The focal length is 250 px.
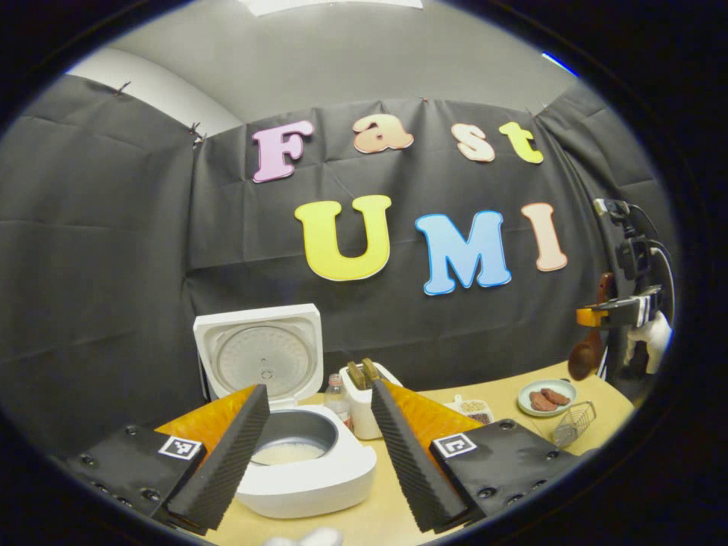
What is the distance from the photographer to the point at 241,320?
40.1cm

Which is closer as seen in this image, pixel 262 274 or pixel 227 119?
pixel 262 274

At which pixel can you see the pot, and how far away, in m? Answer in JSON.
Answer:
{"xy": [299, 451], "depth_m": 0.421}

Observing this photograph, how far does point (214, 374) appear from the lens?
1.297 feet

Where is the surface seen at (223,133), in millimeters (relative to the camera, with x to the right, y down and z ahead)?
(-724, -896, 961)

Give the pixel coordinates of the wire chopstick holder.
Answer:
(572,425)

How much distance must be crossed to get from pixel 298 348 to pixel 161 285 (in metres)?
0.694

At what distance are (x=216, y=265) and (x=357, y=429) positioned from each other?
0.884 meters

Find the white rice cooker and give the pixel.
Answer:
(318, 478)

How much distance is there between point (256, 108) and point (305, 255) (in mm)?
2584

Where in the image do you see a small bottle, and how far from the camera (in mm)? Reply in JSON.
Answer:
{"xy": [334, 390], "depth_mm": 541}

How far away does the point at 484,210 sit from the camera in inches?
35.20

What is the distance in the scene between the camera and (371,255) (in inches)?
35.21

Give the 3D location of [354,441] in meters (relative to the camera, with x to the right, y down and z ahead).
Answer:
(0.002, 0.358, 0.353)

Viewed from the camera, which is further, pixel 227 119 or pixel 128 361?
pixel 227 119

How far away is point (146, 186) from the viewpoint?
633 mm

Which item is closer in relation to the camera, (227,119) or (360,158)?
(360,158)

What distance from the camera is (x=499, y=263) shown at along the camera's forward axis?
868mm

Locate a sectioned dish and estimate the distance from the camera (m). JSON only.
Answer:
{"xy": [475, 410], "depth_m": 0.544}

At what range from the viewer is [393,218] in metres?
0.911

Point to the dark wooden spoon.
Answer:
(585, 358)

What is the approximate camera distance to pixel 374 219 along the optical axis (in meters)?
0.905

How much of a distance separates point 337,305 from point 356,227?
13.62 inches
